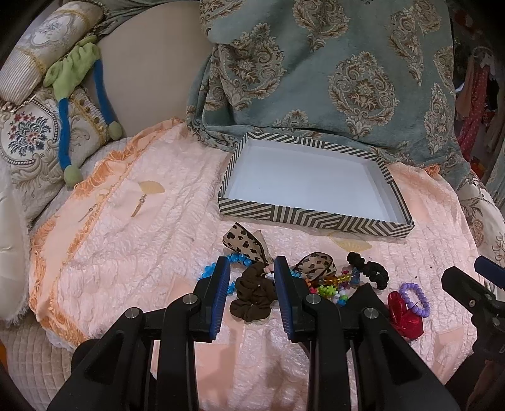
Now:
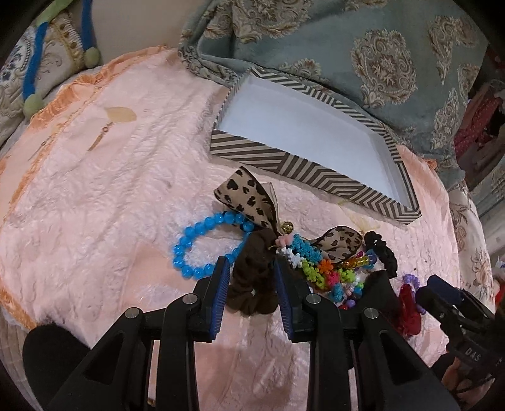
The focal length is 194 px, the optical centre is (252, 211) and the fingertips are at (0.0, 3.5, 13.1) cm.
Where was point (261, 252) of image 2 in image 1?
[254, 277]
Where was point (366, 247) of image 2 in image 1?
[352, 265]
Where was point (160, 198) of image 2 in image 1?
[187, 249]
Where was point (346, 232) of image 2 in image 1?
[322, 256]
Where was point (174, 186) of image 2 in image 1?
[196, 240]
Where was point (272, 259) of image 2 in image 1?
[262, 281]
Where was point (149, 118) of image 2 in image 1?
[174, 190]
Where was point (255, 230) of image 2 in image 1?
[251, 264]
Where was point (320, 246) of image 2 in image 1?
[301, 270]
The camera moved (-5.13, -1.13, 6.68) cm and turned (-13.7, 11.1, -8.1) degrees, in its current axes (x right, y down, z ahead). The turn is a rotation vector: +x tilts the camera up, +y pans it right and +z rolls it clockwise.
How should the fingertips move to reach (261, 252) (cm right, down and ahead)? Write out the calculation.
In image 1: (254, 277)
Lens distortion: small
With the camera's turn undone = (254, 277) rotated by (13.7, -11.1, 8.1) degrees = (211, 226)
Shift in x = 211 - 261 = -50 px
Pixels from centre = 211 - 252 = -41 px
Depth = (focal length * move right - pixels from centre * move ahead) / shift = (194 * (-5.13) - (-41) * 6.68) / (-50) = (-995.22 - (-273.88)) / (-50) = -721.34 / (-50) = 14.4 cm
Right of the camera = (x - centre x) * depth / focal length = (261 - 252) * 14.4 / 194 = 0.7 cm
Down from the camera = (y - centre y) * depth / focal length = (252 - 211) * 14.4 / 194 = 3.0 cm
Offset = (right, down, depth) - fingertips = (0.7, 3.0, 14.4) - (0.0, 3.5, 13.1) = (0.7, -0.5, 1.3) cm
If I closed now, would that point be between the fingertips? maybe
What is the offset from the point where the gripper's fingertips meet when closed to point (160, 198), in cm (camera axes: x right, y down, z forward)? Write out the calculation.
In image 1: (187, 249)
Lens distortion: too large to triangulate
Depth ≈ 15.0 cm
Right of the camera ≈ -7.7 cm
Down from the camera ≈ -1.1 cm
Offset = (right, down, depth) - fingertips = (-7.7, -1.1, 15.0) - (0.0, 3.5, 13.1) = (-7.7, -4.6, 1.9) cm
If I closed now, would that point be between the fingertips? no
